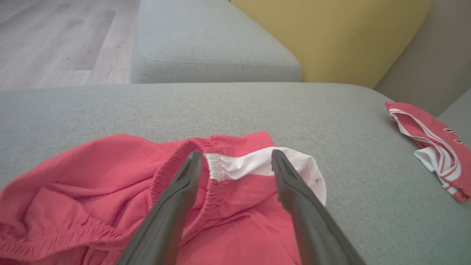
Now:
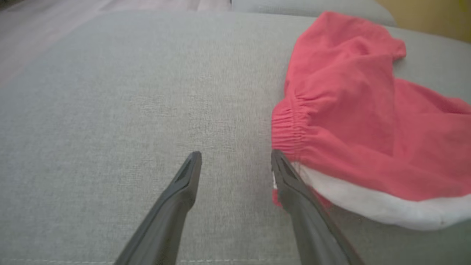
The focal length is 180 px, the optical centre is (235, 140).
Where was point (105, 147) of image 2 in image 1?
out of view
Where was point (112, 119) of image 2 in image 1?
out of view
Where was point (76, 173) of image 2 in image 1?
out of view
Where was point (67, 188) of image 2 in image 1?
out of view
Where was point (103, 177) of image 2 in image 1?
out of view
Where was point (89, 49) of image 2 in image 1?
out of view
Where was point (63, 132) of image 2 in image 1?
out of view
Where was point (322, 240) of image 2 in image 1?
on the gripper
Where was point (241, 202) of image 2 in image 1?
out of view
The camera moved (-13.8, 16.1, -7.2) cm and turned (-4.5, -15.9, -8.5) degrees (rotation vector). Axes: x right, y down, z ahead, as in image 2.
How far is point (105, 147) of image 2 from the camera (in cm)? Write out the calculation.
In image 1: out of view, so can't triangulate
Estimated depth ≈ 16.1 cm
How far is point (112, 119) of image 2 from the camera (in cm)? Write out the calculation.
In image 1: out of view, so can't triangulate
Estimated depth ≈ 17.7 cm
